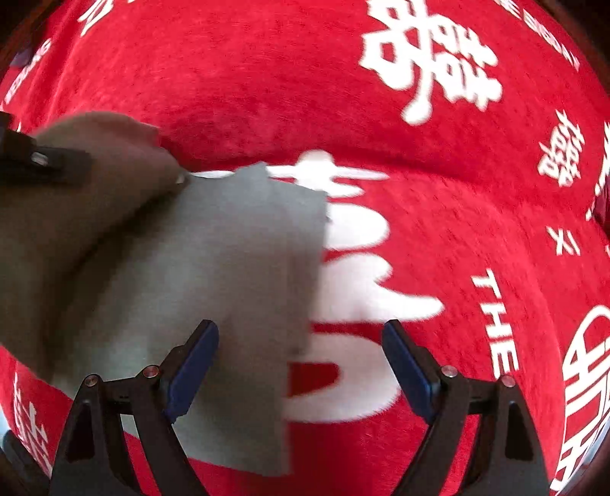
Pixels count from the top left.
**Question:** Could you estimate how far the surface at (196, 341) is from the camera?
**Answer:** 93 mm

**Question:** distance from the surface at (196, 341) to the surface at (458, 168)?
**Answer:** 335 mm

**Question:** How far apart, point to point, are the surface at (451, 116) and the surface at (363, 419)?
**Answer:** 294 mm

**Question:** What is the depth value of the surface at (458, 168)?
**Answer:** 241 mm

